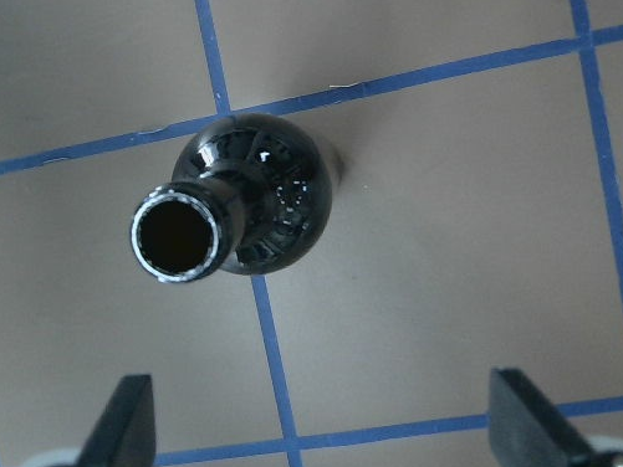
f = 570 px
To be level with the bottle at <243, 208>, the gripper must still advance 3 cm.
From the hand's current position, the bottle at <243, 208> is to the left.
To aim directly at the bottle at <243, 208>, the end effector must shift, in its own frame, up.
